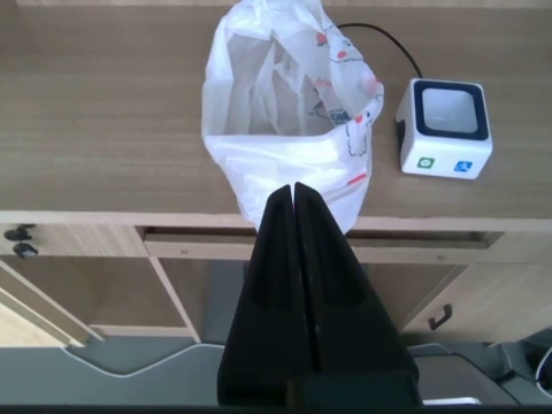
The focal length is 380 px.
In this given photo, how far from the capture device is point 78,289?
2.905ft

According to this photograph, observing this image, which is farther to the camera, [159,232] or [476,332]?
[476,332]

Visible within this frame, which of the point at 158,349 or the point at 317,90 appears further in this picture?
the point at 158,349

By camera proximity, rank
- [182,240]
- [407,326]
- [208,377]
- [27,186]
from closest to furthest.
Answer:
[27,186] → [182,240] → [407,326] → [208,377]

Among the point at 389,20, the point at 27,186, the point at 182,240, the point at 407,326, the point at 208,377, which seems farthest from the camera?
the point at 208,377

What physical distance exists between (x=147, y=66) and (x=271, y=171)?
0.356 meters

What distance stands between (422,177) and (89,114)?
1.556 feet

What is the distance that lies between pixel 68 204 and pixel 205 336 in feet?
2.408

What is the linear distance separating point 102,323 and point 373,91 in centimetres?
87.9

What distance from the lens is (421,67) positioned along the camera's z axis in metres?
0.627

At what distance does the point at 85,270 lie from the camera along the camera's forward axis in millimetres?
924

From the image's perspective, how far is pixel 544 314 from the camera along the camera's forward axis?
81.4 centimetres

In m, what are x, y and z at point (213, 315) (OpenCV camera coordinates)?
(-0.189, 0.324, 1.111)

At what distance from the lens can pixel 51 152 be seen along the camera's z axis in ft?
1.618

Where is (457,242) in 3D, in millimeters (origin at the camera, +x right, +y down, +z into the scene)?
(263, 51, 563)

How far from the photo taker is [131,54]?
0.624 metres

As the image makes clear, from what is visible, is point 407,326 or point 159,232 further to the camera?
point 407,326

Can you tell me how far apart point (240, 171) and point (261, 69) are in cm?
25.1

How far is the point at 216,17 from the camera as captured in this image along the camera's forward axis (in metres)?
0.700

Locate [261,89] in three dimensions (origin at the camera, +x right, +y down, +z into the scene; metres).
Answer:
(-0.023, -0.176, 0.564)

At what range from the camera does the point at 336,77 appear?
0.482m

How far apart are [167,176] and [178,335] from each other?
0.705 meters

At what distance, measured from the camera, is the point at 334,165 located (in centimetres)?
38.9
